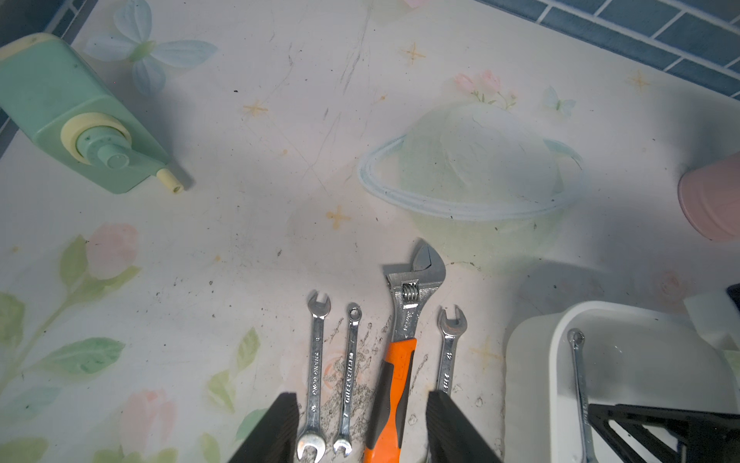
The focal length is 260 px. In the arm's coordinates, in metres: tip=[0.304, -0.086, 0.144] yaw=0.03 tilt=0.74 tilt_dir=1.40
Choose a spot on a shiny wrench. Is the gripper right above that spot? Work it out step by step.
Shiny wrench: at (343, 442)
Where the gripper would land: (334, 350)
Error right in the image ≈ 0.008 m
Error up in the image ≈ -0.065 m
Image right, in the arm's axes = (cos(yaw), sin(yaw)) = (cos(0.03), sin(0.03)) = (1.000, 0.030)
Image up, in the arm's axes = (-sin(yaw), cos(yaw)) = (-0.030, 1.000)
Move = error right * image right + error up * image up = 0.008 * (1.000, 0.030) + (-0.065) * (-0.030, 1.000) = (0.010, -0.065) m
Target = tip + move = (0.304, -0.086) + (0.010, -0.065) = (0.314, -0.151) m
Length of the move = sqrt(0.010^2 + (-0.065)^2) = 0.066 m
Lined up (within 0.02 m)? 0.066 >= 0.02, so no
